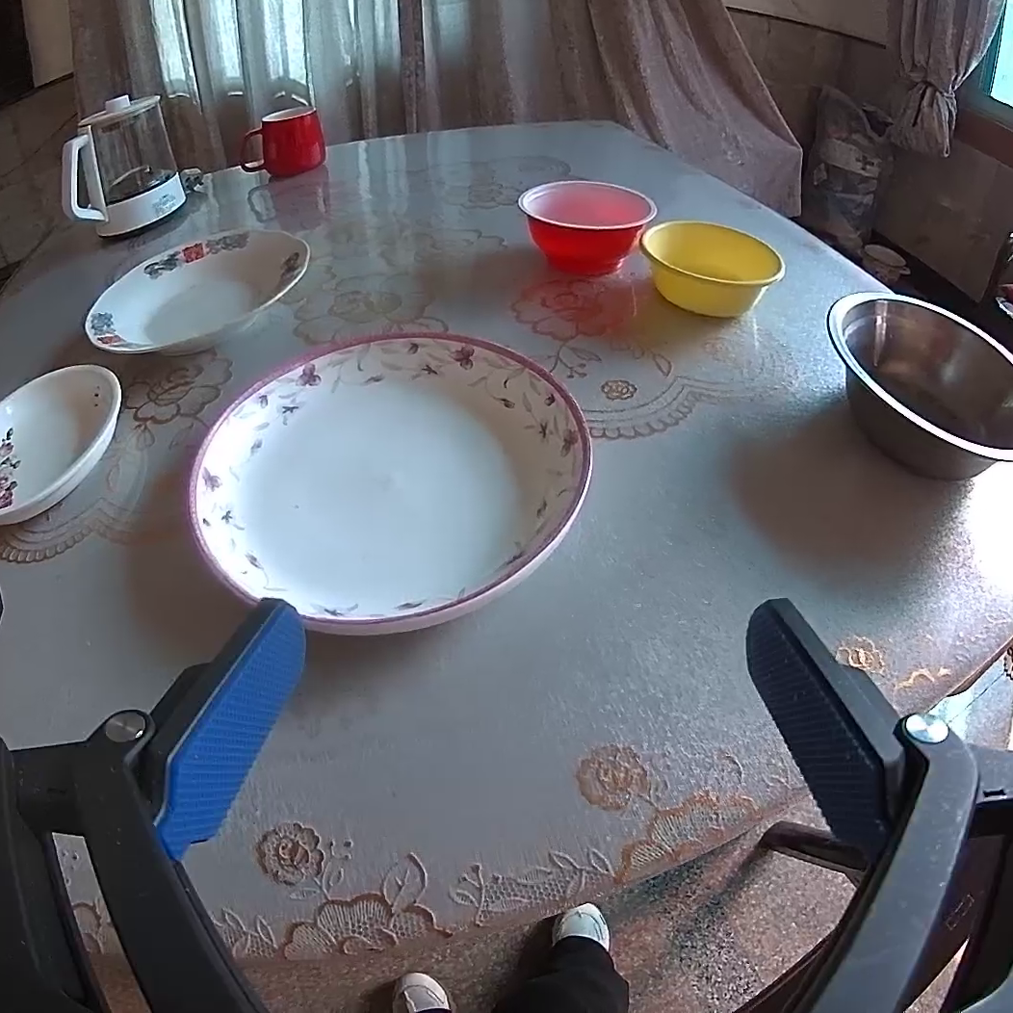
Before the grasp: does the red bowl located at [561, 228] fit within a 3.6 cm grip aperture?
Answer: No.
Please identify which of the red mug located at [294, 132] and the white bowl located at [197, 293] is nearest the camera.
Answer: The white bowl, I think.
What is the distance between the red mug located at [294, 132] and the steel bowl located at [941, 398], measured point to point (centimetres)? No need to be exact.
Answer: ~79 cm
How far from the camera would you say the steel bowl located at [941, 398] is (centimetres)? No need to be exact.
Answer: Roughly 35 cm from the viewpoint.
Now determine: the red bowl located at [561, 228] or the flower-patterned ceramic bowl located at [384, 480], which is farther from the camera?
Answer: The red bowl is farther.
